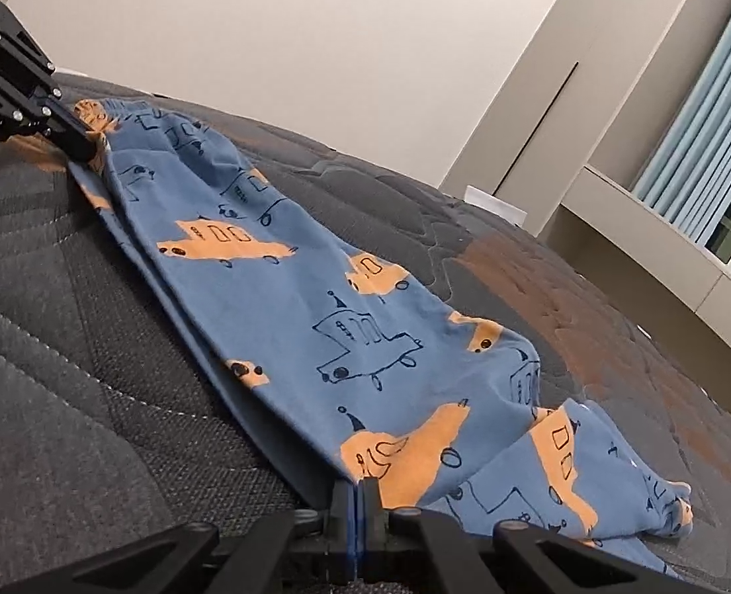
Question: By how much does the camera's distance to pixel (683,151) exceed its distance to pixel (327,540) (meters)? No need to be exact. Tell me briefly.
Answer: Seen from the camera, pixel (683,151) lies further off than pixel (327,540) by about 1.9 metres.

Question: By how much does the camera's distance to pixel (575,197) exceed its distance to pixel (690,250) (meters)? No need to be exact. Tell me briefly.
Answer: Seen from the camera, pixel (575,197) lies further off than pixel (690,250) by about 0.3 metres.

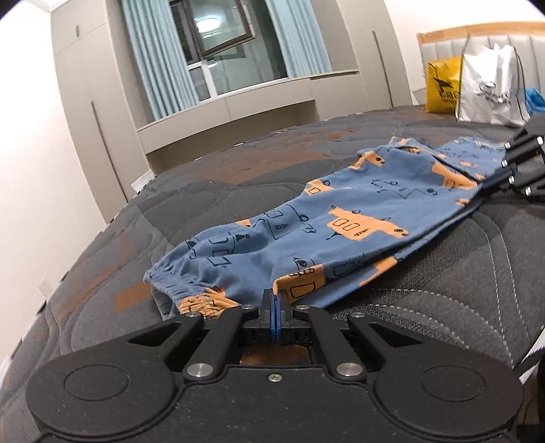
Question: By how much does the camera's distance to pixel (235,153) exceed its distance to pixel (88,301) (meters)? No need to be exact. Tell me briefly.
Answer: Seen from the camera, pixel (235,153) lies further off than pixel (88,301) by about 0.8 metres.

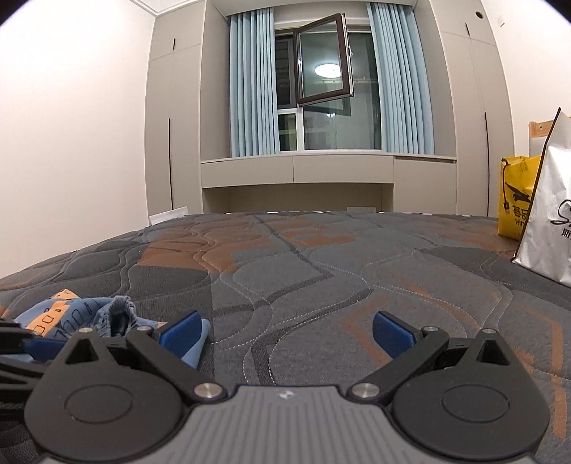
Question: By how much does the camera's distance to pixel (83,203) exceed its distance to pixel (501,248) (meters)? No need to be exact. Tell me briefly.
Answer: Seen from the camera, pixel (83,203) lies further off than pixel (501,248) by about 0.9 metres.

